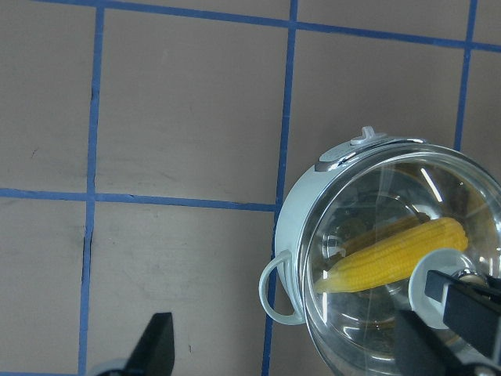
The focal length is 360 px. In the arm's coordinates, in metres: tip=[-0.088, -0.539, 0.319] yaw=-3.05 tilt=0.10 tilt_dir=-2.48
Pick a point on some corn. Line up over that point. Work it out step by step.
Corn: at (388, 262)
Going straight down, the gripper lands at: (241, 221)
Offset right in the picture ≈ 0.155 m
Offset up in the picture ≈ -0.036 m
Picture right, in the arm's axes = (cos(yaw), sin(yaw)) = (cos(-3.05), sin(-3.05)) = (-0.996, -0.091)
Picture up, in the arm's axes = (-sin(yaw), cos(yaw)) = (0.091, -0.996)
Move = offset right × picture right + offset up × picture up = 0.155 × (-0.996, -0.091) + (-0.036) × (0.091, -0.996) = (-0.158, 0.022) m
Target = tip + move = (-0.088, -0.539) + (-0.158, 0.022) = (-0.246, -0.517) m
Distance to move = √((-0.158)² + 0.022²) = 0.160 m
Lined up before the move (within 0.02 m)? 0.160 ≥ 0.02, so no
